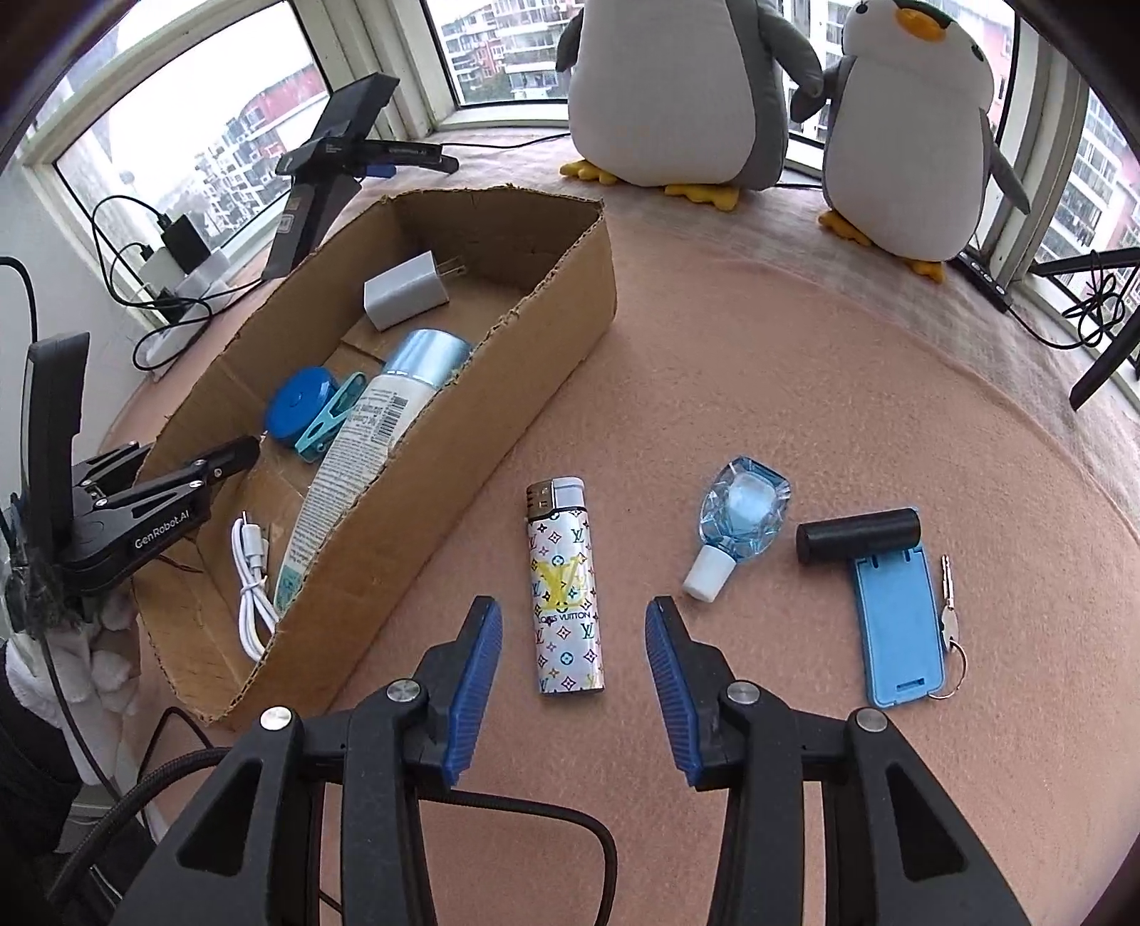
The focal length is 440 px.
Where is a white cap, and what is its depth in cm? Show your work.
Pixel: (710, 573)
Endpoints: (696, 598), (721, 550)
Apparent span = sqrt((721 - 696)^2 + (598 - 550)^2) = 54 px
Physical span: about 1.9 cm
Depth = focal length * physical span / apparent span = 440 * 1.9 / 54 = 15.5 cm
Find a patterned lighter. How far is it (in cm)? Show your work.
Pixel: (567, 592)
Endpoints: (532, 589), (595, 583)
Apparent span = sqrt((595 - 532)^2 + (589 - 583)^2) = 63 px
Physical span: about 2.3 cm
Depth = focal length * physical span / apparent span = 440 * 2.3 / 63 = 16.1 cm
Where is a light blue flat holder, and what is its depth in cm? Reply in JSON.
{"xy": [902, 627], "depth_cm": 12.9}
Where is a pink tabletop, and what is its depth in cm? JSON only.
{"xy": [820, 371], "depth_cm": 18.7}
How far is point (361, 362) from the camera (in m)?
0.231
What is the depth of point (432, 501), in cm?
15.1
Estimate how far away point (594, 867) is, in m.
0.117
